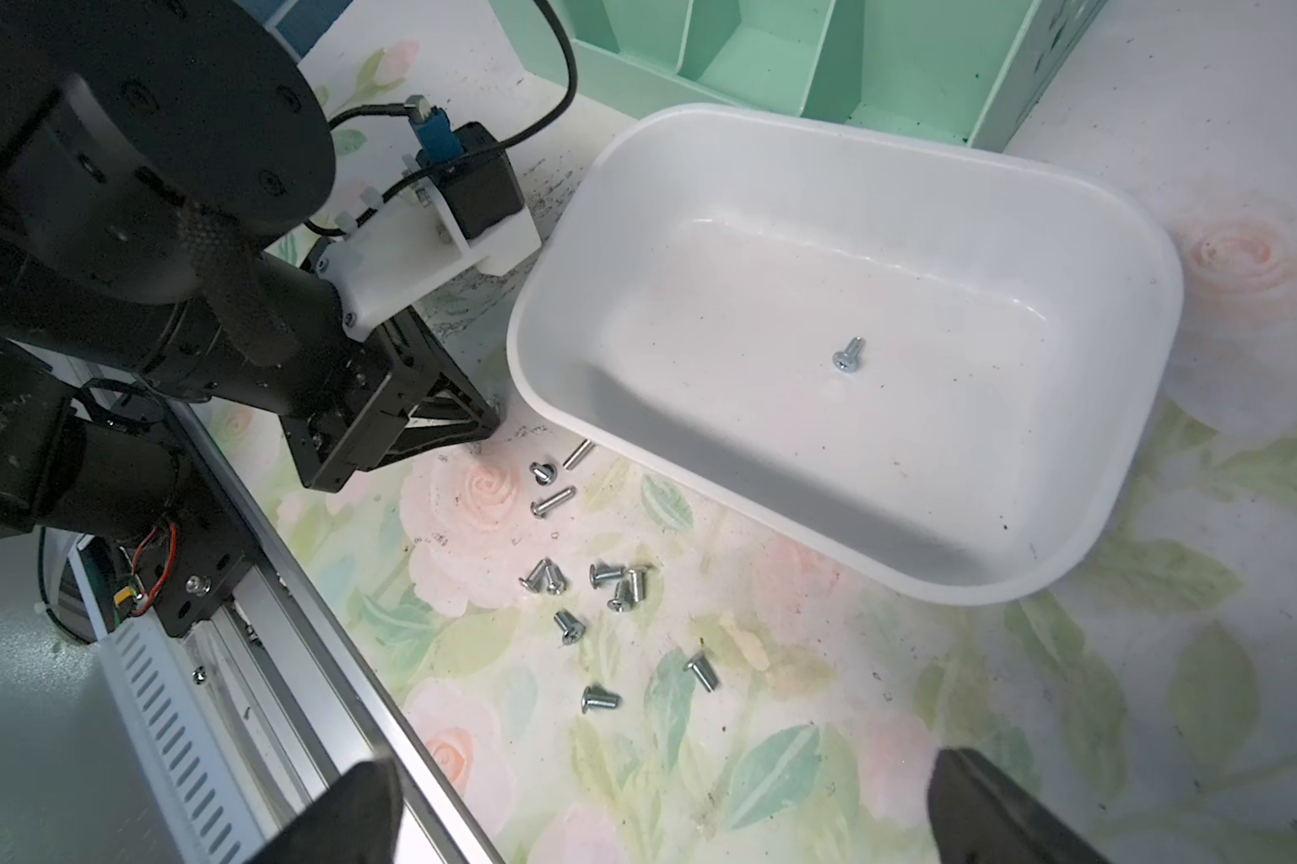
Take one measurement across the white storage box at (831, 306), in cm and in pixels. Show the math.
Physical size ≈ 24.8 cm
Opposite edges: (579, 183), (1134, 454)
Size in pixels = √((1134 − 579)² + (454 − 183)²) = 618 px
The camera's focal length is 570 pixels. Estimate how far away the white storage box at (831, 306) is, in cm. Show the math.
Depth = focal length × physical size ÷ size in pixels = 570 × 24.8 ÷ 618 = 22.9 cm
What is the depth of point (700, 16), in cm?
31.0
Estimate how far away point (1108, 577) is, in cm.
23.0
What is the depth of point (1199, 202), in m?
0.262
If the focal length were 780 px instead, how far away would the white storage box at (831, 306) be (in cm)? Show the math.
Depth = focal length × physical size ÷ size in pixels = 780 × 24.8 ÷ 618 = 31.3 cm
